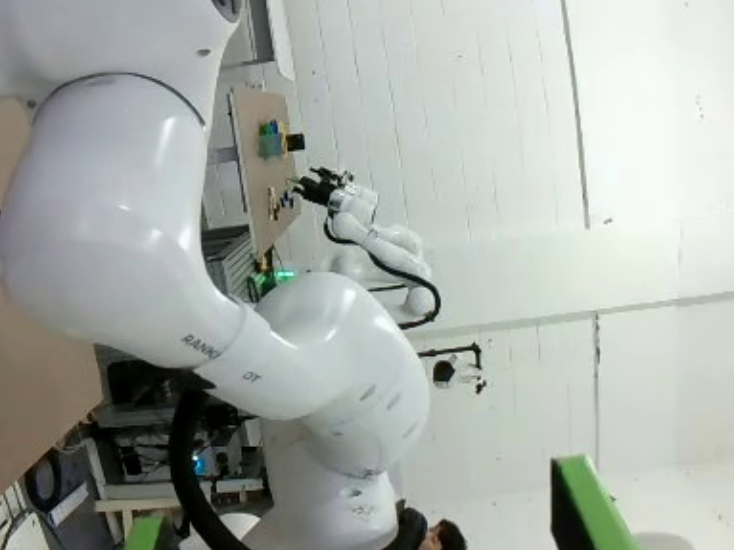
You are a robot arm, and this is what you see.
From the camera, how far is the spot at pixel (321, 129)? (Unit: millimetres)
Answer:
approximately 3834mm
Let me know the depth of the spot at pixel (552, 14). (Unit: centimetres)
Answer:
approximately 354.8cm
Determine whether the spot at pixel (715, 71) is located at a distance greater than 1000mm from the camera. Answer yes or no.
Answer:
yes
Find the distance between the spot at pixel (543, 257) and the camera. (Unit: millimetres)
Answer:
approximately 3851mm
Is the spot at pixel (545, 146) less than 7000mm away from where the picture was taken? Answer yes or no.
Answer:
yes
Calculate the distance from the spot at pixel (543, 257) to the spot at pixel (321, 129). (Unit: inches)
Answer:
approximately 56.7in
